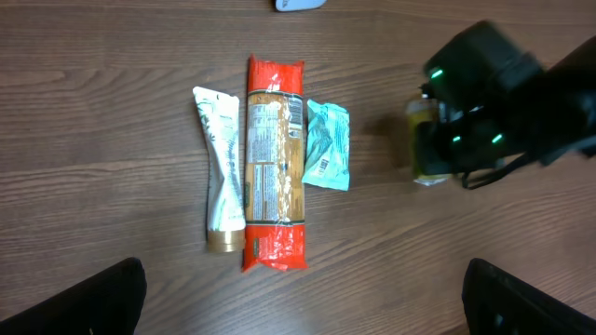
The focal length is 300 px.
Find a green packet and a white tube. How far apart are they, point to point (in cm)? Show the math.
Green packet: pixel (328, 143), depth ≈ 44.4 cm
White tube: pixel (218, 105), depth ≈ 40.2 cm
Difference across the image ≈ 15.7 cm
Depth difference = 44.4 - 40.2 = 4.2 cm
Straight-line distance = √(difference across the image² + depth difference²) = √(15.7² + 4.2²) = 16.3 cm
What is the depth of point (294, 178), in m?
0.422
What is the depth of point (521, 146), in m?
0.266
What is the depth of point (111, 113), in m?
0.392
